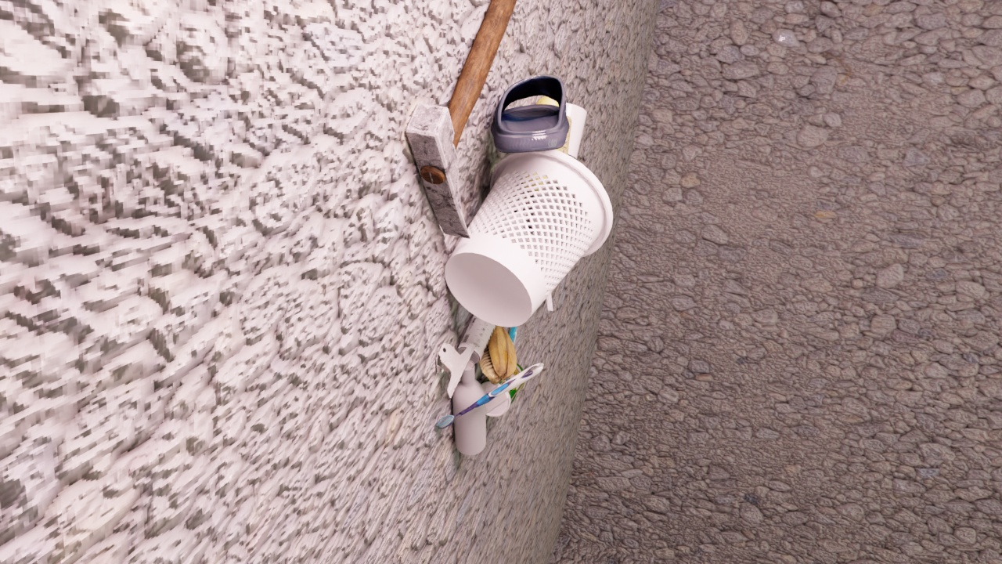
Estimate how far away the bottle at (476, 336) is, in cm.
114.1
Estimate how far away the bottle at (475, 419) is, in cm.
115.4
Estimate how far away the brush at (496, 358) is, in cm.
117.3
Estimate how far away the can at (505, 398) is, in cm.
132.4
